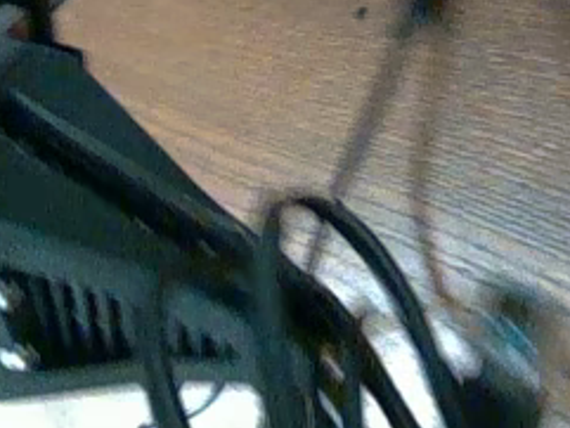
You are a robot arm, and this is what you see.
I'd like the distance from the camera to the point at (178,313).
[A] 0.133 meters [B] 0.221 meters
[A]
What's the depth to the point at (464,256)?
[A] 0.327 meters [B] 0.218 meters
[B]
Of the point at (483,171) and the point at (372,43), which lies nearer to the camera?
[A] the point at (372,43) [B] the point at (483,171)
[B]
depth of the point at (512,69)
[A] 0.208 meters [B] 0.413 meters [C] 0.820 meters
[A]
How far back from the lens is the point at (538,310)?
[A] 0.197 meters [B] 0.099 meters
[A]
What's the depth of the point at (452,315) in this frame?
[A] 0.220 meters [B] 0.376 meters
[A]
